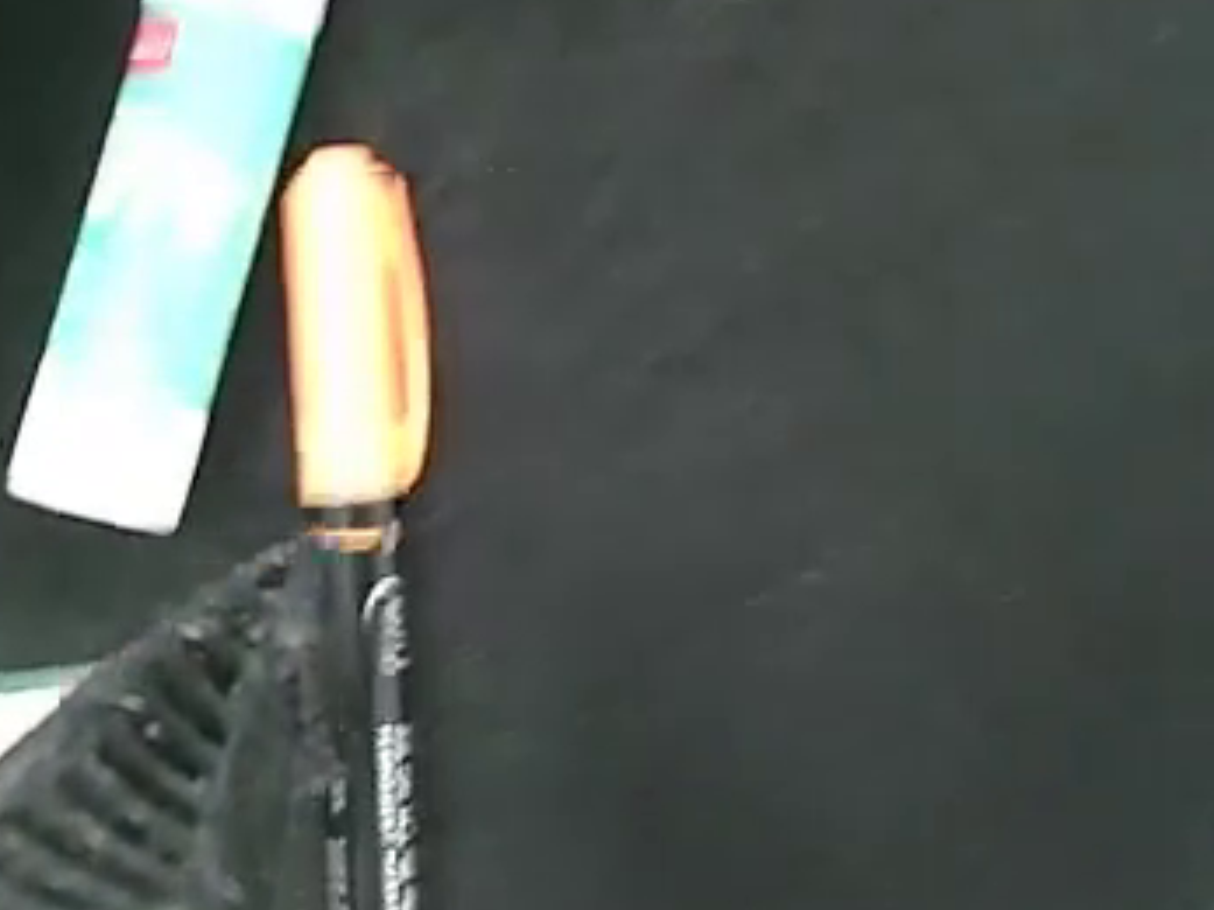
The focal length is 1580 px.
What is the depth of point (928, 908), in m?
0.218
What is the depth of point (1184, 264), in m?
0.232
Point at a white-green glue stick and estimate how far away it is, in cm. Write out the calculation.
Pixel: (187, 204)
Edges: (106, 140), (274, 188)
Size in the image = √((274 - 106)² + (188 - 140)²) = 175 px
Physical size ≈ 2.0 cm
Distance = focal length × physical size / size in the image = 1580 × 2.0 / 175 = 18.1 cm
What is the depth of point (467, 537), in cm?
20.6
